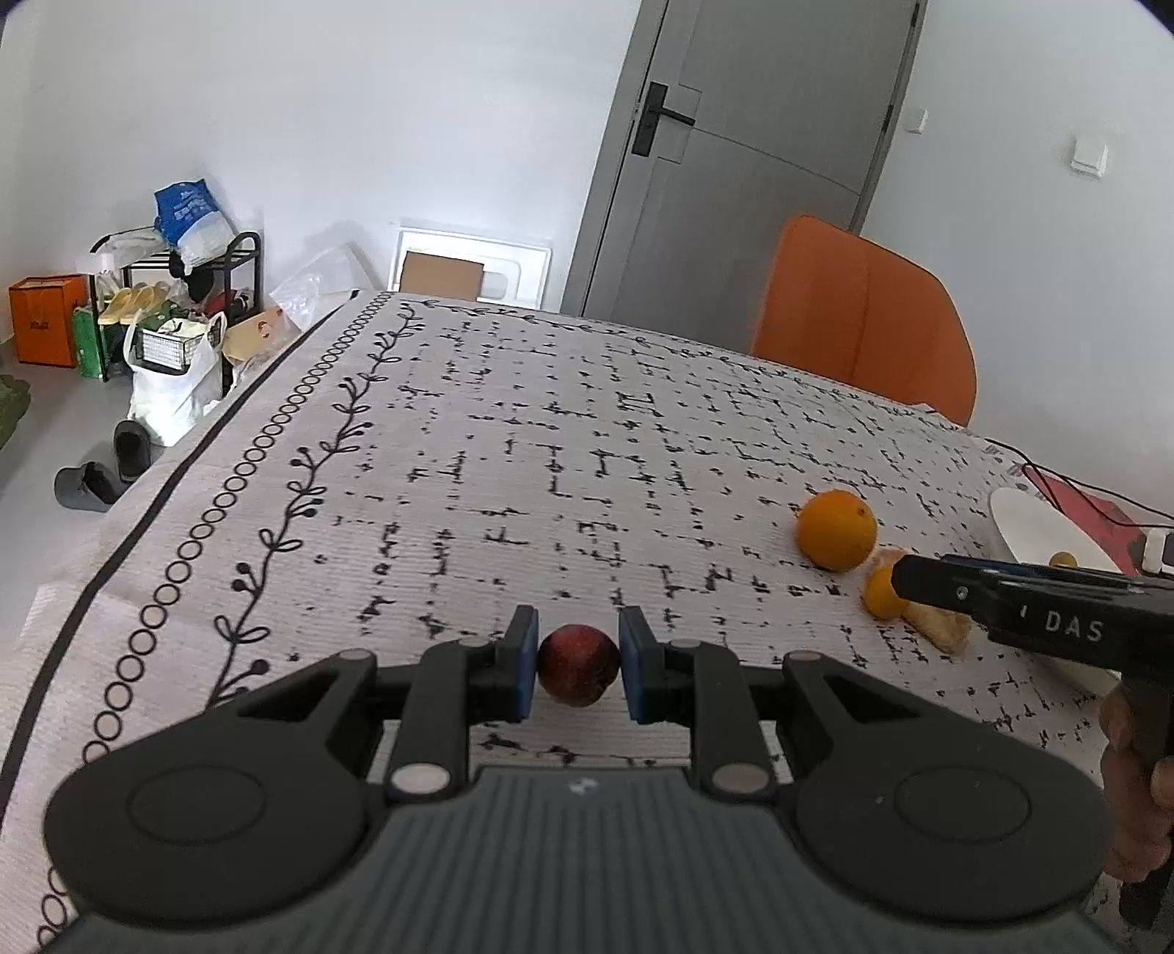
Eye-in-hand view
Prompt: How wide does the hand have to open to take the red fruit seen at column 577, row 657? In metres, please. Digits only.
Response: 0.019

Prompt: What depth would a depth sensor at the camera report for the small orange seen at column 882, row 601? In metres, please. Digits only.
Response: 0.226

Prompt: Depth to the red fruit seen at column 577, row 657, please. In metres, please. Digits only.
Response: 0.127

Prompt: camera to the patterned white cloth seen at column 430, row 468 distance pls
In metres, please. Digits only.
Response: 0.243

